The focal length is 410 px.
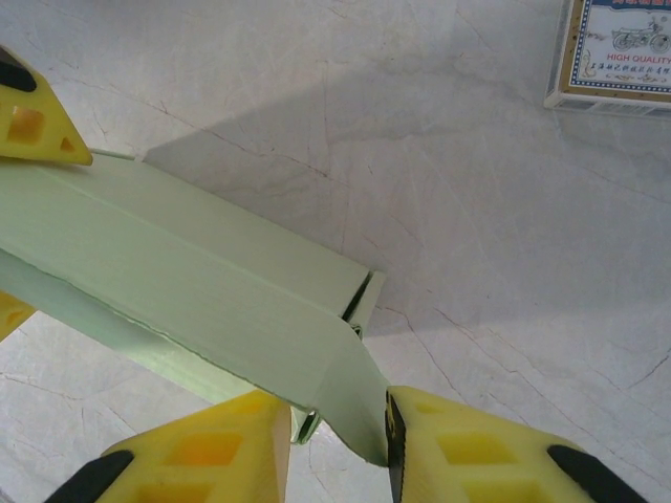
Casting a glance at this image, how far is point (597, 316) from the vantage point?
198 millimetres

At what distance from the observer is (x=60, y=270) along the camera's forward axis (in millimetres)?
92

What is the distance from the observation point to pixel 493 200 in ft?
0.66

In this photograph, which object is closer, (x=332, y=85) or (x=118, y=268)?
(x=118, y=268)

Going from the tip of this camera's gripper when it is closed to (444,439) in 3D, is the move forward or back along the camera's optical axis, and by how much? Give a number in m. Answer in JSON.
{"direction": "back", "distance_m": 0.024}

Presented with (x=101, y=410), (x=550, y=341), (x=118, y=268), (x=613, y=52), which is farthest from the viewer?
(x=101, y=410)

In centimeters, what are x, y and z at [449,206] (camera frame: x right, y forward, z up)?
(5.9, 20.6, 2.3)

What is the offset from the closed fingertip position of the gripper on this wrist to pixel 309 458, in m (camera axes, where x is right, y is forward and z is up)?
(-0.013, 0.132, -0.078)

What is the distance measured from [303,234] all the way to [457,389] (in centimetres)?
11.3

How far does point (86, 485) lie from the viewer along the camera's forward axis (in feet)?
0.18

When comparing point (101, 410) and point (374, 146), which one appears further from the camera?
point (101, 410)

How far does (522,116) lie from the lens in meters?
0.20

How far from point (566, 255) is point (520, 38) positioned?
107mm

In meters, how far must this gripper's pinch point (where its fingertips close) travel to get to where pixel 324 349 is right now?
0.01

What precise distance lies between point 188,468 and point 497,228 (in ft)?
0.60

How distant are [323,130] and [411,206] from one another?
2.37 inches

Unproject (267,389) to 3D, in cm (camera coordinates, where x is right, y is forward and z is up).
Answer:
(-1.2, 8.0, -2.7)

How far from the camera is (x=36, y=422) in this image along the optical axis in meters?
0.25

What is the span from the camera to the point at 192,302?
9.5 centimetres

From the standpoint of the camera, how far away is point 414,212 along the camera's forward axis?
0.685 ft

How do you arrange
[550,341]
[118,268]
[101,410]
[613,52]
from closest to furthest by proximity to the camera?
[118,268] → [613,52] → [550,341] → [101,410]

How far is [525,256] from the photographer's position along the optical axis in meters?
0.20

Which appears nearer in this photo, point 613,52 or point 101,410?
point 613,52

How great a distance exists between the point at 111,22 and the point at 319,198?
155mm

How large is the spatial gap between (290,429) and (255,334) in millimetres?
24

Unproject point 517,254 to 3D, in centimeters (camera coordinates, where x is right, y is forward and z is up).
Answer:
(9.2, 20.2, -0.1)

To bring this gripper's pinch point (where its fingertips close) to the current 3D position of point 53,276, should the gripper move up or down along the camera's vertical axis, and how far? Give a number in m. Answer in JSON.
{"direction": "up", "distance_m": 0.030}
